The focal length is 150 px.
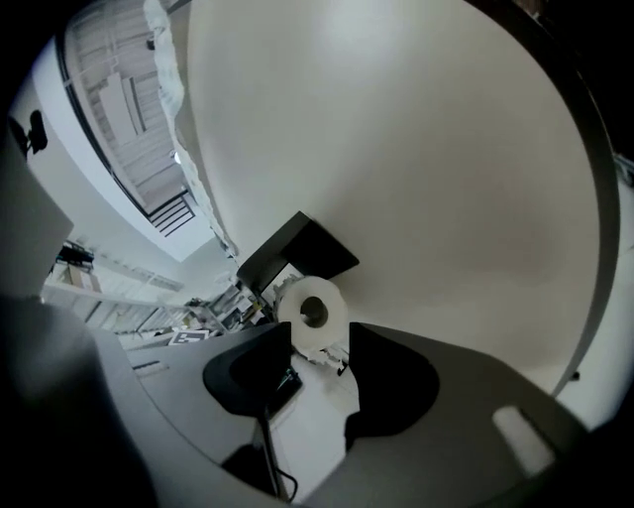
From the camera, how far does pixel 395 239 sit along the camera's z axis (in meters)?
0.123

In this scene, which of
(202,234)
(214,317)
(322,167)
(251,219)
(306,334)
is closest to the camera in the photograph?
(322,167)

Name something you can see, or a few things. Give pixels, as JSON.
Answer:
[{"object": "white toilet paper roll", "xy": [311, 311]}]

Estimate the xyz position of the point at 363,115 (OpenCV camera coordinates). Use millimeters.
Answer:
(29, -86, 75)

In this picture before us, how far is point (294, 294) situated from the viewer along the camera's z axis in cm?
16.6

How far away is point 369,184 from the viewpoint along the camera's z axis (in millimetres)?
107

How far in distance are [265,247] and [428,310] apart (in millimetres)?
199

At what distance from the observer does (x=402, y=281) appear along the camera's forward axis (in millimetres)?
149

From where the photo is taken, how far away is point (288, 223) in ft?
0.551

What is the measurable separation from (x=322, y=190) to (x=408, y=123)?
9.4 cm

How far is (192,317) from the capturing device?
2.042 metres

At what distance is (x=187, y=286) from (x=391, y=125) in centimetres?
426.4

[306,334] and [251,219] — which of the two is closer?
[306,334]

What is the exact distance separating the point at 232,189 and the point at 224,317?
3662 millimetres

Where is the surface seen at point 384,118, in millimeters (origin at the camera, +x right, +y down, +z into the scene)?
(41, -80, 69)

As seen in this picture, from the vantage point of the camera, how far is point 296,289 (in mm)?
168

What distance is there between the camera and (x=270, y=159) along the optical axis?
0.513 feet

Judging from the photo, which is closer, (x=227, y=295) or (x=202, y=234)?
(x=202, y=234)
